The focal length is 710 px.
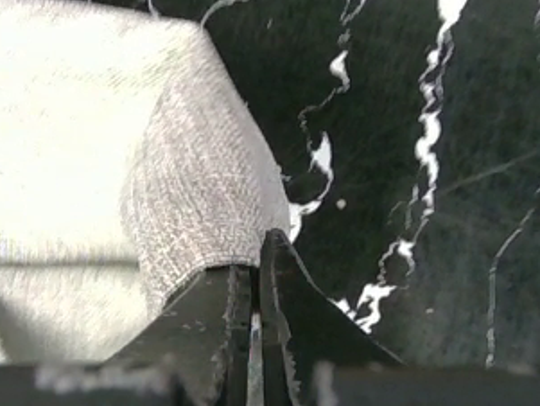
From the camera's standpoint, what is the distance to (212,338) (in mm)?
88

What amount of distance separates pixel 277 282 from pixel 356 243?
6.06 inches

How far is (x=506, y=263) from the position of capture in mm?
258

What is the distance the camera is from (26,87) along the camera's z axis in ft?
0.649

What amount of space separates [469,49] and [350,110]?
50 mm

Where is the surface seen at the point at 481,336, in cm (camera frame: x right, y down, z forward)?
(7.7, 4.8, 25.9)

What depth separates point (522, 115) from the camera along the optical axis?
258 mm

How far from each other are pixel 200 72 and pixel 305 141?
0.281 ft

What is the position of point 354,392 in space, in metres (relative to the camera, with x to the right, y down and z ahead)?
(0.004, 0.009, 0.034)

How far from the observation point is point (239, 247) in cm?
13.1

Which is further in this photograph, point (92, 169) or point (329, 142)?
point (329, 142)

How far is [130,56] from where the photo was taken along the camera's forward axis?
185mm

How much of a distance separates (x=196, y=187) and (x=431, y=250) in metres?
0.133

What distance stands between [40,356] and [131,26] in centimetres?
10.6

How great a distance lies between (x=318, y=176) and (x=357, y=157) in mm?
16

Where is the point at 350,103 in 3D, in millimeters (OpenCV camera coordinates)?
(30, -37, 261)

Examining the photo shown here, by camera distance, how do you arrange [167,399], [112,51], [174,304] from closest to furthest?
1. [167,399]
2. [174,304]
3. [112,51]

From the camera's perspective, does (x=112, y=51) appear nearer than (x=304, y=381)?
No

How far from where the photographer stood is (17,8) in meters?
0.195

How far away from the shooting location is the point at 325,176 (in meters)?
0.261

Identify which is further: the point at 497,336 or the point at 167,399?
the point at 497,336

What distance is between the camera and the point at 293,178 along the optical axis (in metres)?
0.261

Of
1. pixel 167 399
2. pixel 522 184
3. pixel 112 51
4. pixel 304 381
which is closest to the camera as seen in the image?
pixel 167 399
